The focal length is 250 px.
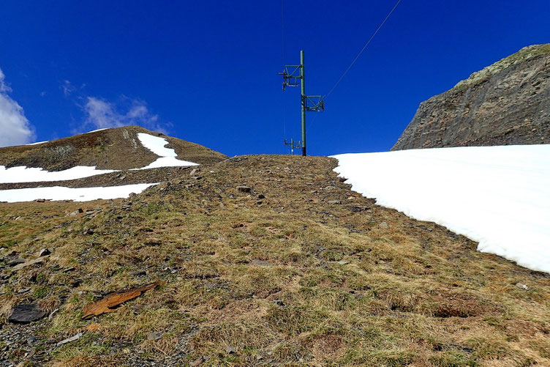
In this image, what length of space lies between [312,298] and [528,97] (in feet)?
109

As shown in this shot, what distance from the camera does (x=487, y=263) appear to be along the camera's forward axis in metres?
6.49

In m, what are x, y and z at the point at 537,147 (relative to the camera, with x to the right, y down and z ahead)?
(16.43, -2.25, 15.91)

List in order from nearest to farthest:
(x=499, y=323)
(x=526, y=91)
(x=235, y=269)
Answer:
(x=499, y=323)
(x=235, y=269)
(x=526, y=91)

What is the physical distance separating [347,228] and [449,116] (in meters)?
34.3

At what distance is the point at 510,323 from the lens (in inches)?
156

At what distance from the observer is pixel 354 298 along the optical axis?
16.1 ft

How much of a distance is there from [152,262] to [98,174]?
35.1 metres

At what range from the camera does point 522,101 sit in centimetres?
2517

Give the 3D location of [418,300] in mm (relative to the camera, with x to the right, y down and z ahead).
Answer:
(2678, 2180, 4730)

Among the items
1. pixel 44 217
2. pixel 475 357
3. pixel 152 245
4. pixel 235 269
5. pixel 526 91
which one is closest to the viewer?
pixel 475 357

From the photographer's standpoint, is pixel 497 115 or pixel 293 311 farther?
pixel 497 115

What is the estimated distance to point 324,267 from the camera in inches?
244

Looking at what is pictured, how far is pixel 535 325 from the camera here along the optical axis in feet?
12.8

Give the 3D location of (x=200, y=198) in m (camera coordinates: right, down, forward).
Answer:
(-3.44, 0.68, 11.75)

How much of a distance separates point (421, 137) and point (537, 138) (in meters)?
15.4

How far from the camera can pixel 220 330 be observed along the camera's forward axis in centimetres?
397

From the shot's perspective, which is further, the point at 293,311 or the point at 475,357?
the point at 293,311

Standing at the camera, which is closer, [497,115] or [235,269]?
[235,269]

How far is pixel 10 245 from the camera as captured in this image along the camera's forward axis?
8.66 meters

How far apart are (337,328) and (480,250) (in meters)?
5.94

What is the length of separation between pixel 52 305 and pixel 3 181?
4855 centimetres

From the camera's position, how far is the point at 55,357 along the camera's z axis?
349 centimetres
